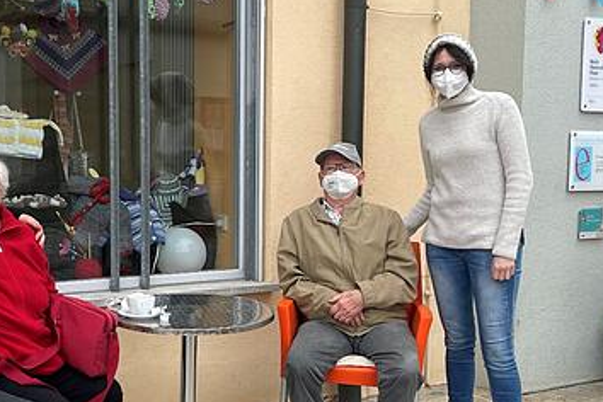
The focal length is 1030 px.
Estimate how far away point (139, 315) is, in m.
3.901
